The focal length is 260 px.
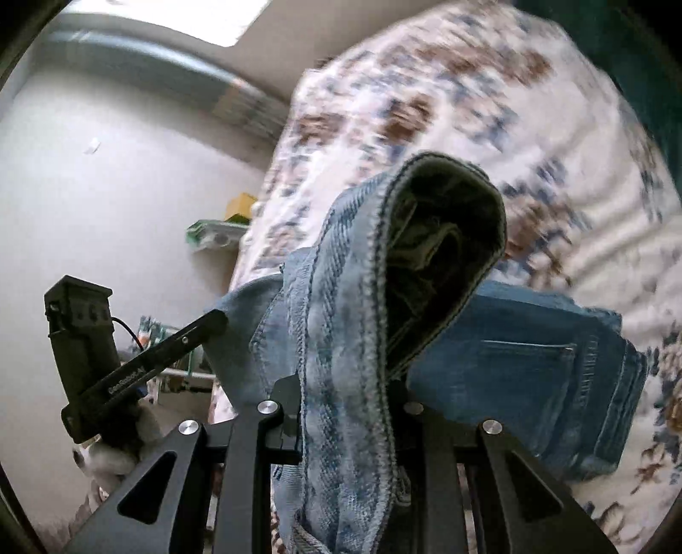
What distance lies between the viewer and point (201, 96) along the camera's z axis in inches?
44.56

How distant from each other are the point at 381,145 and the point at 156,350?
0.500 metres

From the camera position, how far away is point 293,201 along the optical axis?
2.130 feet

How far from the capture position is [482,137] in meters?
0.307

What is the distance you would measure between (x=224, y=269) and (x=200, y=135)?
1020 millimetres

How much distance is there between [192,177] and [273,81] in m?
0.840

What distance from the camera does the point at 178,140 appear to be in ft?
4.420

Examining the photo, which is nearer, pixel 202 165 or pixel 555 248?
pixel 555 248

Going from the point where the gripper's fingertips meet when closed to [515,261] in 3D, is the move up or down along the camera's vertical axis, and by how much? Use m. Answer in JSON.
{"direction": "up", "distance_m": 0.068}

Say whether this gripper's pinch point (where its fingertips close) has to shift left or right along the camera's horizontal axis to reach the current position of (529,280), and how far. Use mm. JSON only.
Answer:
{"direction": "right", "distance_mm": 210}

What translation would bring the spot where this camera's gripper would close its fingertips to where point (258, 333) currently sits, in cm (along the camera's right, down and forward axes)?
(-5.7, -0.7, 3.9)

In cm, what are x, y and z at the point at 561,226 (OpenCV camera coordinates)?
(25.4, -7.2, 21.7)

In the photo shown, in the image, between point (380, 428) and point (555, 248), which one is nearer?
point (380, 428)

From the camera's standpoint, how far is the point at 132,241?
1284 millimetres

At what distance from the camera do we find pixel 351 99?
58.6 cm

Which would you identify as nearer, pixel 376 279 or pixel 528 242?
pixel 376 279

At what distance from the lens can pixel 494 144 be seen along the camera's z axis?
29.2 cm

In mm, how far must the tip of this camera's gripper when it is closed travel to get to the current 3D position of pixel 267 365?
59

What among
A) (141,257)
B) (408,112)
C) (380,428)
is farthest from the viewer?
(141,257)

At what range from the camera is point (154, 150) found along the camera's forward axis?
4.097 feet

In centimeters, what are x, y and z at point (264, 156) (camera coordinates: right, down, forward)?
(-59.9, -104.0, 180.7)

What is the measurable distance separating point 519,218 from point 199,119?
1997mm

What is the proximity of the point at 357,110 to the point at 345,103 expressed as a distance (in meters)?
0.086

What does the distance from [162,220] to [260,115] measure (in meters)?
0.932

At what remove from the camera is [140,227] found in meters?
1.302

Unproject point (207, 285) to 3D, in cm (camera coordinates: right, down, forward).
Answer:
(-93.1, -2.7, 166.5)

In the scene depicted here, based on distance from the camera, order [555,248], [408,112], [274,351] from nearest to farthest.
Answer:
[274,351] → [555,248] → [408,112]
